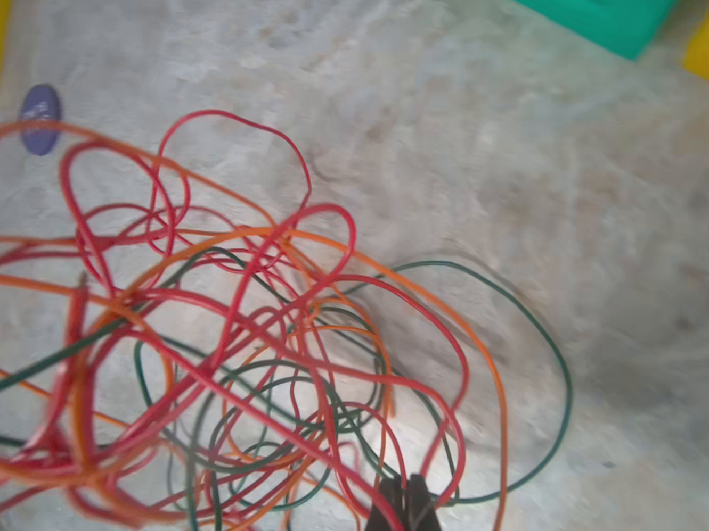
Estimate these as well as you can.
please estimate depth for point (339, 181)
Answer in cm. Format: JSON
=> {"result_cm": 19.0}
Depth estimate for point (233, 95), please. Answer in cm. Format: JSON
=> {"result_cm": 22.5}
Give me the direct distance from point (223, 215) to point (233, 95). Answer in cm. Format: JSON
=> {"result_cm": 6.5}
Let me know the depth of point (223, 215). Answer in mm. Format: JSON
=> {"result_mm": 225}
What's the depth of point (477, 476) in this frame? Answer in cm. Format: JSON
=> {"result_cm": 14.9}
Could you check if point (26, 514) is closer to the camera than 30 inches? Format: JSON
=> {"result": true}
